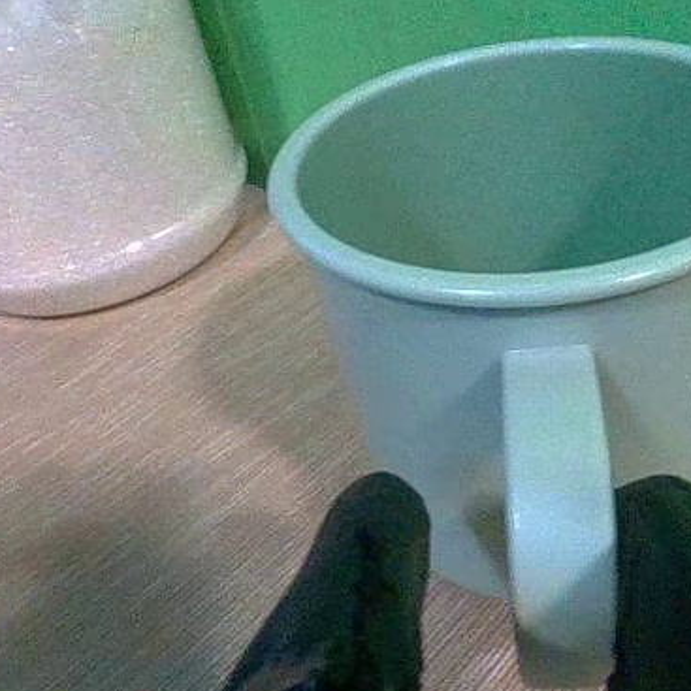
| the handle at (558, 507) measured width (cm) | 1.2 |
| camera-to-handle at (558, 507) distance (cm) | 8.7 |
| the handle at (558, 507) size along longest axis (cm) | 4.6 |
